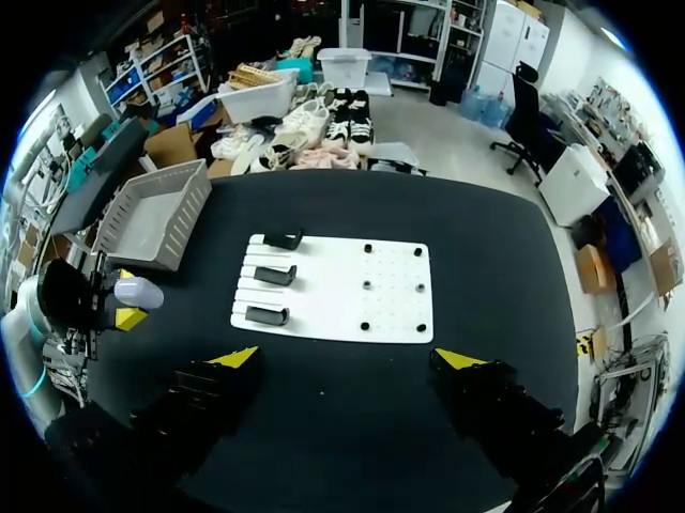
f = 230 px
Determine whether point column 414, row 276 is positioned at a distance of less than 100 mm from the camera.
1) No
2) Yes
1) No
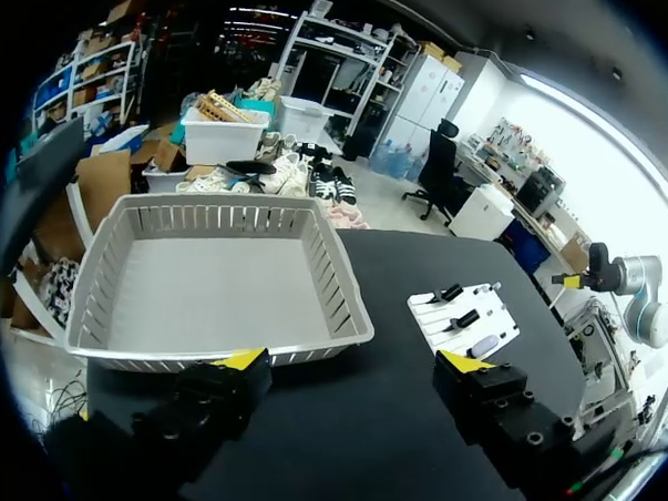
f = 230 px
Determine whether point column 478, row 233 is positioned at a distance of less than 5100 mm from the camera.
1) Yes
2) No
1) Yes
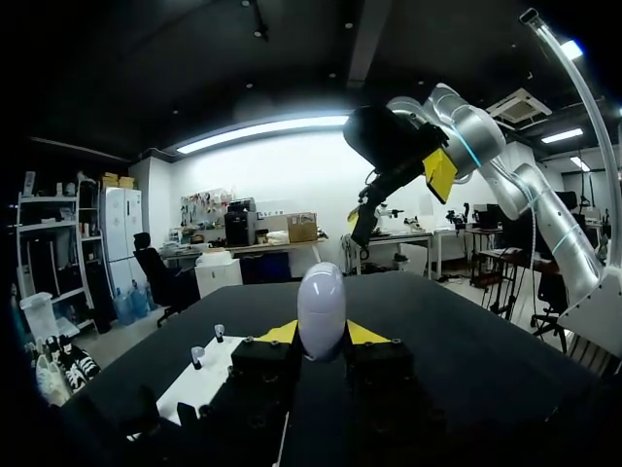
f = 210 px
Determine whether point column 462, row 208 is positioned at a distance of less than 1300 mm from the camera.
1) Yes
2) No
2) No
